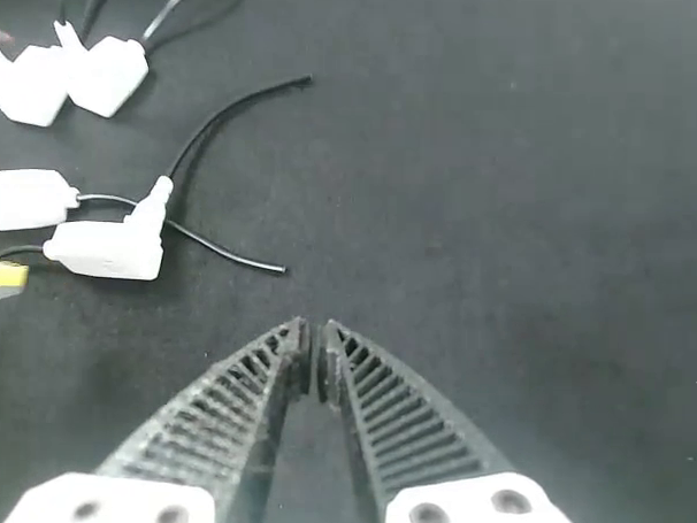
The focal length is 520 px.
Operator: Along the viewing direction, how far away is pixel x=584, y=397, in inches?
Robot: Depth: 10.2 inches.
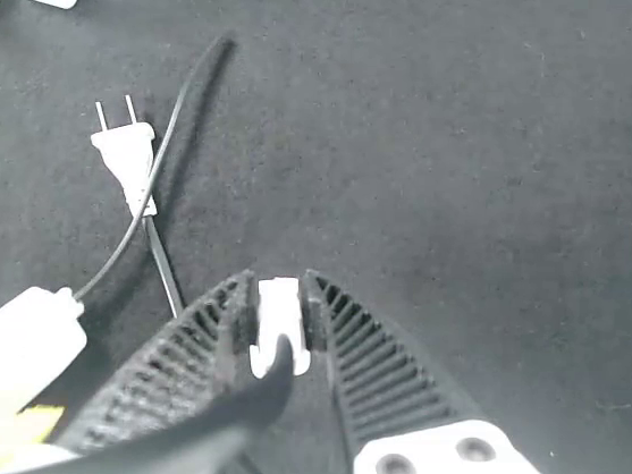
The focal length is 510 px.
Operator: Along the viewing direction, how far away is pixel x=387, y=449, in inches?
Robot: Depth: 3.2 inches.
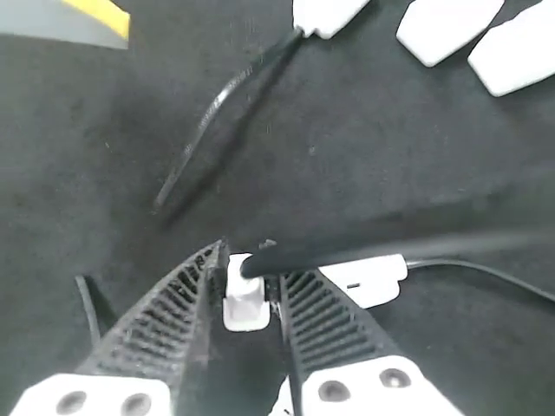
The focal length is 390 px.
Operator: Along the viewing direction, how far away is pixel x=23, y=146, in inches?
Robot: Depth: 7.6 inches.
